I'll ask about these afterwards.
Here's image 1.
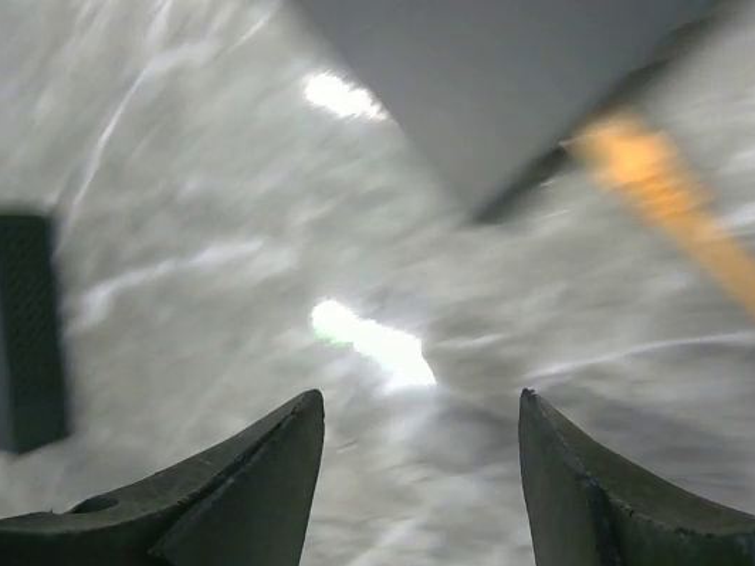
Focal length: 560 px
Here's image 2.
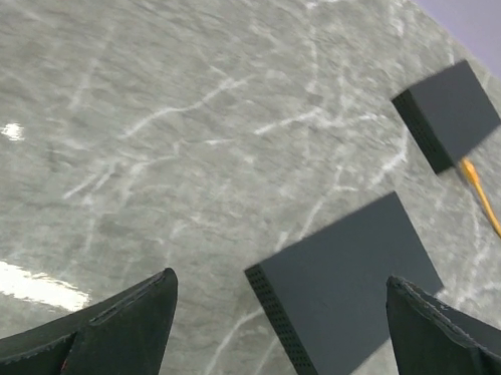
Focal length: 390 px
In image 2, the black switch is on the right.
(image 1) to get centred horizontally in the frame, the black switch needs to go right.
